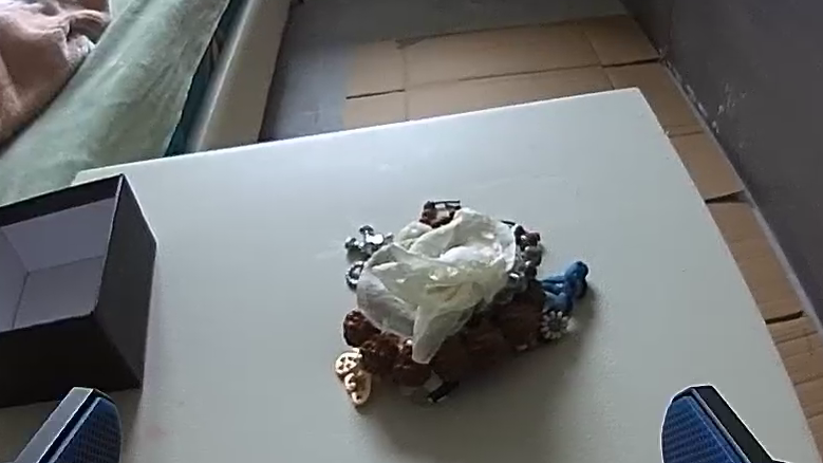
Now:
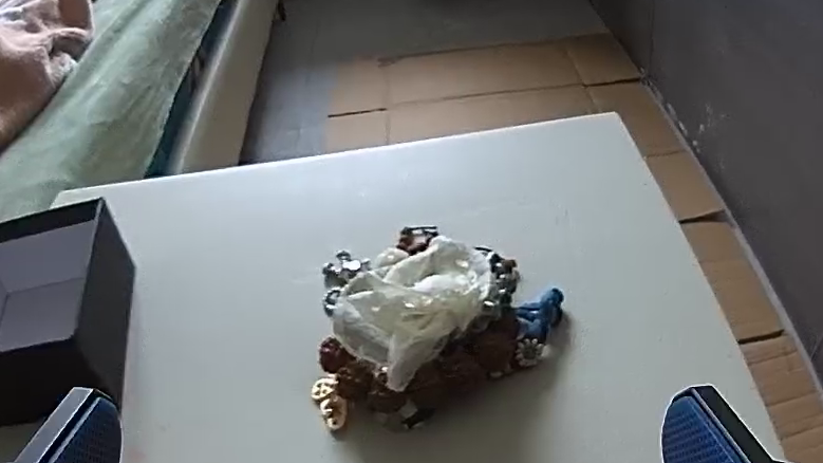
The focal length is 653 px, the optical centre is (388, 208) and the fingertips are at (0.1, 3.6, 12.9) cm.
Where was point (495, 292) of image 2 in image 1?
[520, 265]
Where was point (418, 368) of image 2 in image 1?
[444, 340]
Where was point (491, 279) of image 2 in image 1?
[516, 251]
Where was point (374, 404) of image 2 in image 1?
[399, 377]
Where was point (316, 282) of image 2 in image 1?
[339, 257]
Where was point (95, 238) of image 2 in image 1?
[115, 215]
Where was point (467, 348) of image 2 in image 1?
[492, 320]
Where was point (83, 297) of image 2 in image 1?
[104, 274]
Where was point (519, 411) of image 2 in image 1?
[544, 385]
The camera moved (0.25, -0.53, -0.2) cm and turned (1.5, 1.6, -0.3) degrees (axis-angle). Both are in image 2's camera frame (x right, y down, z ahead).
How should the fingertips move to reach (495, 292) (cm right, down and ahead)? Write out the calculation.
In image 1: (520, 265)
Lens distortion: too large to triangulate
Depth ≈ 29.7 cm
Right of the camera = (x - centre x) · depth / focal length = (495 - 388) · 29.7 / 653 = 4.9 cm
Down from the camera = (y - centre y) · depth / focal length = (292 - 208) · 29.7 / 653 = 3.8 cm
From the fingertips = (right, down, depth) - fingertips = (4.9, 3.8, 29.7) - (0.1, 3.6, 12.9) = (4.8, 0.2, 16.8) cm
Is that point where the fingertips would close? no
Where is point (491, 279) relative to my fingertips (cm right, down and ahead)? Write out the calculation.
In image 1: (516, 251)
Lens distortion: too large to triangulate
Depth ≈ 29.0 cm
Right of the camera = (x - centre x) · depth / focal length = (491 - 388) · 29.0 / 653 = 4.6 cm
Down from the camera = (y - centre y) · depth / focal length = (279 - 208) · 29.0 / 653 = 3.2 cm
From the fingertips = (right, down, depth) - fingertips = (4.6, 3.2, 29.0) - (0.1, 3.6, 12.9) = (4.5, -0.4, 16.1) cm
Is that point where the fingertips would close? no
